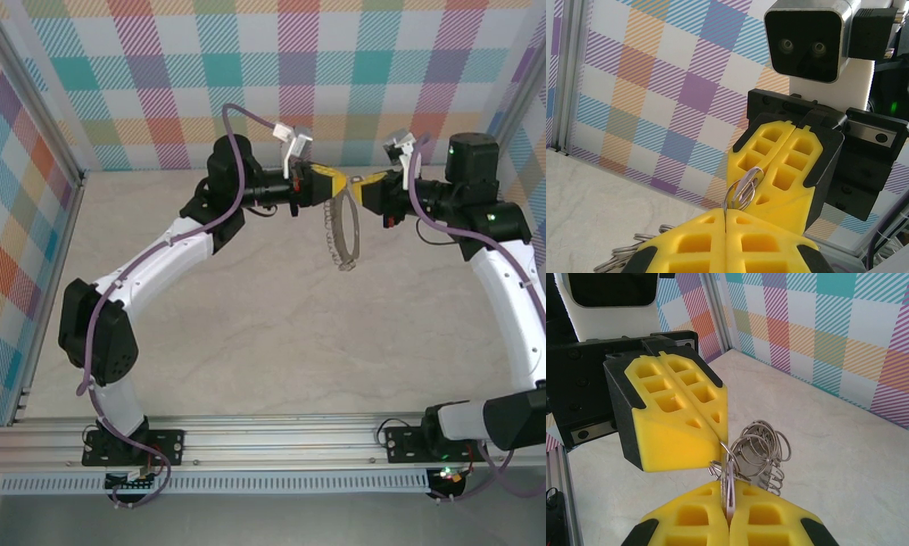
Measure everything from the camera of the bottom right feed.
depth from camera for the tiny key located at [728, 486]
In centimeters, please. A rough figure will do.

About 8 centimeters.

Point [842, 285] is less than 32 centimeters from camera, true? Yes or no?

No.

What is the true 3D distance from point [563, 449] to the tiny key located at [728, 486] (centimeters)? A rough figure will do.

About 86 centimeters.

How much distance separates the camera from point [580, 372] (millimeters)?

About 116 millimeters.

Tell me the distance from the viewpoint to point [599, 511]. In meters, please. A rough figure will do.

About 0.54 meters.

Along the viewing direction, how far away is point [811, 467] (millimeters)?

About 488 millimeters.

